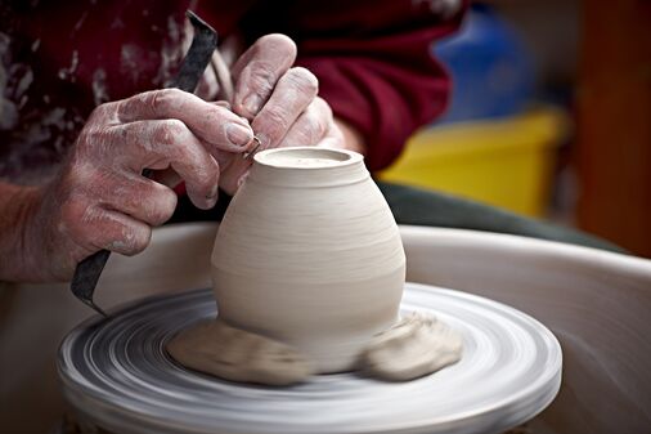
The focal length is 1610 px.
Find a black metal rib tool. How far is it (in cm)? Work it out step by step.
Pixel: (180, 83)
Edge pixels: (80, 299), (209, 26)
Apparent size = sqrt((209 - 80)**2 + (299 - 26)**2) = 302 px
Actual size ~ 18.7 cm
Distance from the camera = focal length * actual size / apparent size = 1610 * 18.7 / 302 = 99.7 cm
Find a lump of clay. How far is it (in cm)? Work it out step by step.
Pixel: (238, 354)
Edge pixels: (171, 340), (311, 371)
Apparent size = sqrt((311 - 171)**2 + (371 - 340)**2) = 143 px
Actual size ~ 8.4 cm
Distance from the camera = focal length * actual size / apparent size = 1610 * 8.4 / 143 = 94.6 cm
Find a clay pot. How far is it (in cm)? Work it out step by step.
Pixel: (310, 254)
Edge pixels: (287, 148), (336, 370)
Apparent size = sqrt((336 - 287)**2 + (370 - 148)**2) = 227 px
Actual size ~ 13.3 cm
Distance from the camera = focal length * actual size / apparent size = 1610 * 13.3 / 227 = 94.3 cm
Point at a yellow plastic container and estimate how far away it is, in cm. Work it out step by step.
Pixel: (488, 160)
Edge pixels: (380, 173), (555, 153)
Apparent size = sqrt((555 - 380)**2 + (173 - 153)**2) = 176 px
Actual size ~ 24.6 cm
Distance from the camera = focal length * actual size / apparent size = 1610 * 24.6 / 176 = 225.0 cm
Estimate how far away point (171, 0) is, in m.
1.166
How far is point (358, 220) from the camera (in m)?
0.943
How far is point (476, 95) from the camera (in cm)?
224.7
